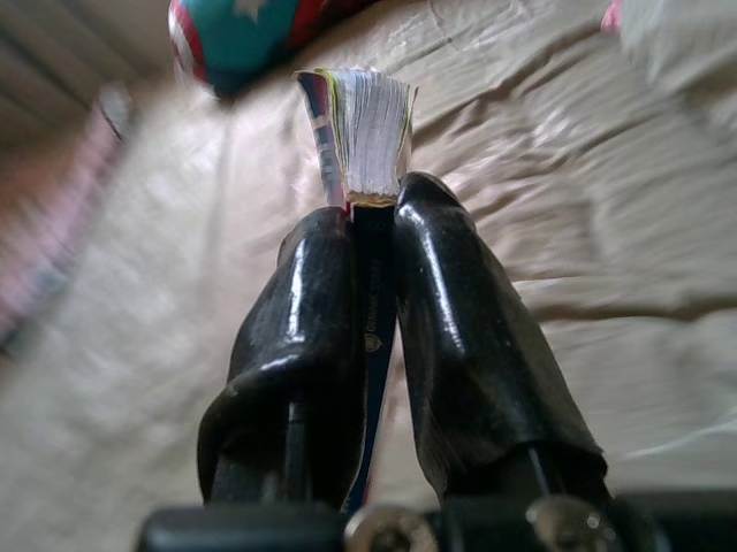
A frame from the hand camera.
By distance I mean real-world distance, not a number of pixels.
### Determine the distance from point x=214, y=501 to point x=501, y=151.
49.1 centimeters.

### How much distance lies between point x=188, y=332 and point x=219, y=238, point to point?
15.9 centimeters.

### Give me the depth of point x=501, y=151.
49.6 centimeters.

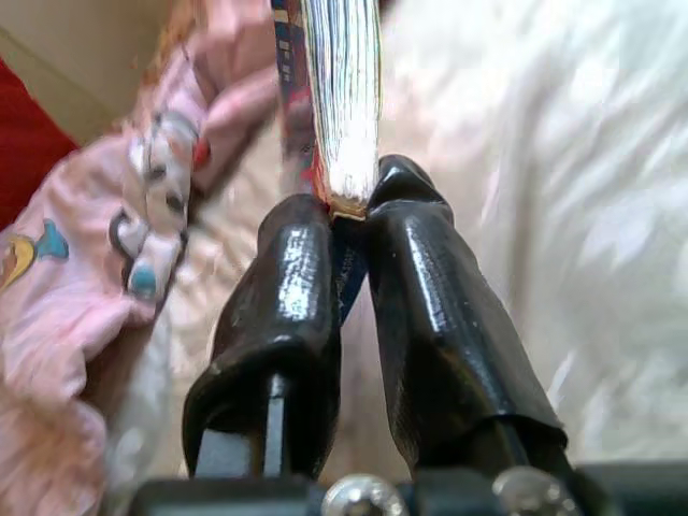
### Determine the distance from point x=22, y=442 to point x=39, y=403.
6.9 centimeters.

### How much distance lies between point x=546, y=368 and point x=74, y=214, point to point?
45.4 centimeters.

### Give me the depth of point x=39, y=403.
30.8 centimeters.

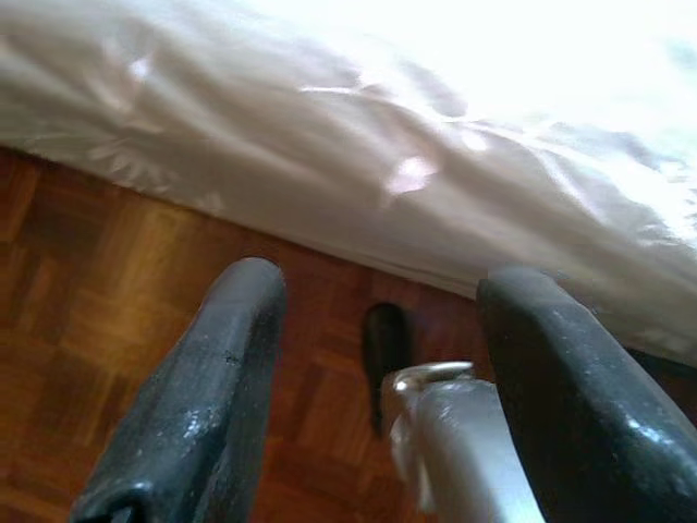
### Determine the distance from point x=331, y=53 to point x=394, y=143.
6.5 centimeters.

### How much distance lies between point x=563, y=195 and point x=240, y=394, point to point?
24.7 centimeters.

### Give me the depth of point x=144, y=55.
27.4 centimeters.

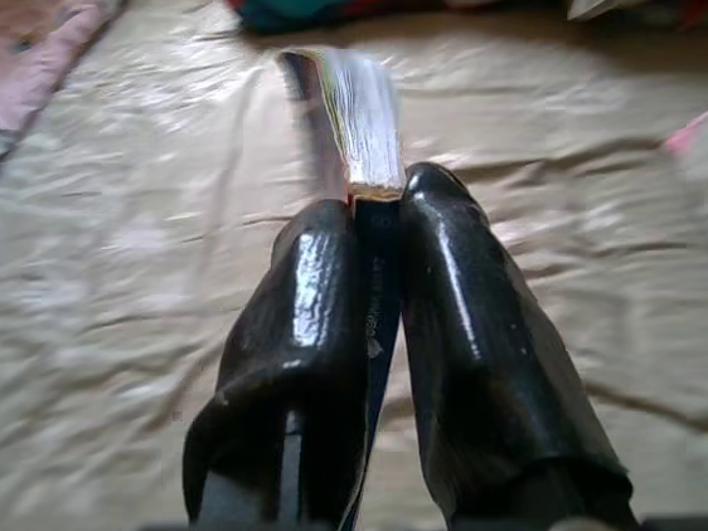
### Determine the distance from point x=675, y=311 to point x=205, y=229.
52.4 centimeters.

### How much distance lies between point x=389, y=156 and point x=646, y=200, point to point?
60.1 centimeters.

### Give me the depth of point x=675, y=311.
48.2 centimeters.

